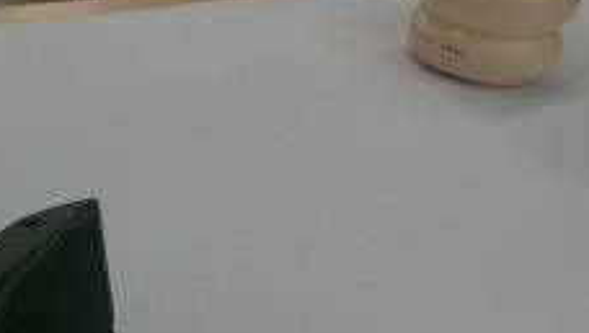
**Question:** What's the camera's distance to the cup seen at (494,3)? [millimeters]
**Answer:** 328 millimetres.

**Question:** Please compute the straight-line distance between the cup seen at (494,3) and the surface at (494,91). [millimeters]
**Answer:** 55 millimetres.

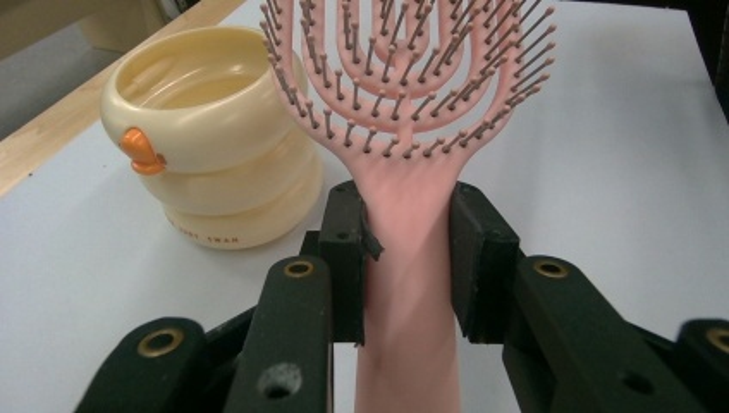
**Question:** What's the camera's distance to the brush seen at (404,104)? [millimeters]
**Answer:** 86 millimetres.

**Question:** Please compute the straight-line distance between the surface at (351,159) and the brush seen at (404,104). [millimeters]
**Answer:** 18 millimetres.

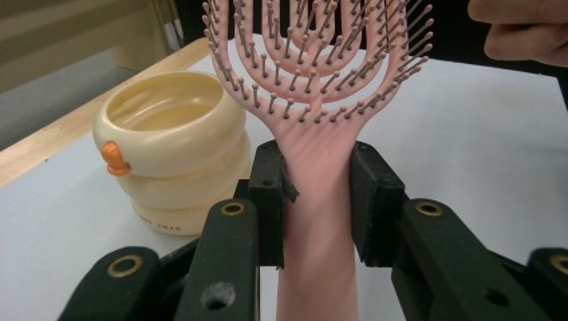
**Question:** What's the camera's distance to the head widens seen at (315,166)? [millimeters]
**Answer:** 91 millimetres.

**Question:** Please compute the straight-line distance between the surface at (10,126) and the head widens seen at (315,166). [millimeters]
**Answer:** 2113 millimetres.

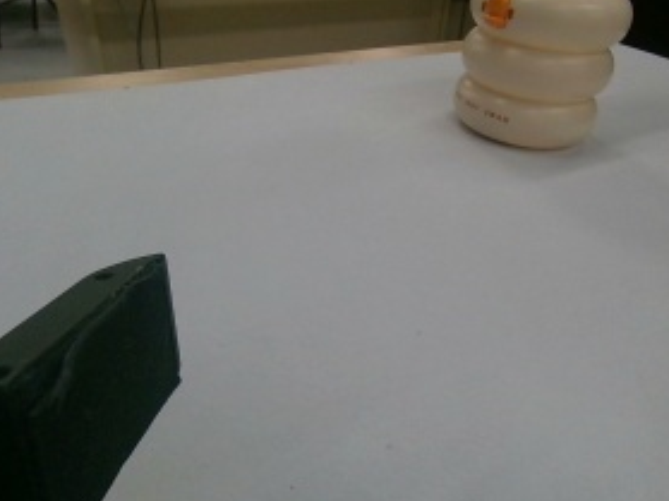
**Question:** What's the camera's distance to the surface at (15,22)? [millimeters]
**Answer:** 3094 millimetres.

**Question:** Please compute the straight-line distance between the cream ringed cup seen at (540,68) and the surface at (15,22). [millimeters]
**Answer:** 3566 millimetres.

